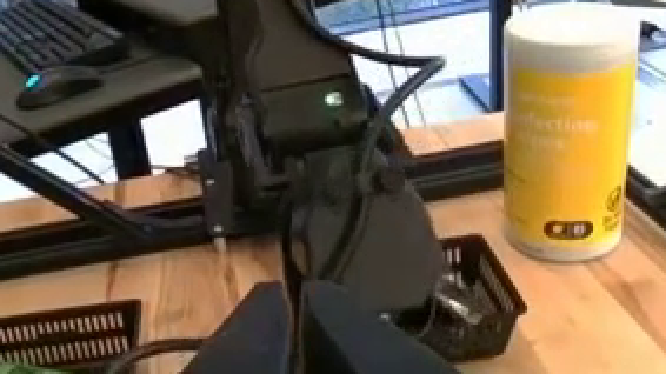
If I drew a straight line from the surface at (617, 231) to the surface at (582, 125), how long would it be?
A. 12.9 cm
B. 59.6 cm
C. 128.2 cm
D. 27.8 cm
A. 12.9 cm
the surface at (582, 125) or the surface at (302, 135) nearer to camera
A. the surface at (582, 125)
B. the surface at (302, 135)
B. the surface at (302, 135)
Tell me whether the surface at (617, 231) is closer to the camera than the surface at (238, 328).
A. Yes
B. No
B. No
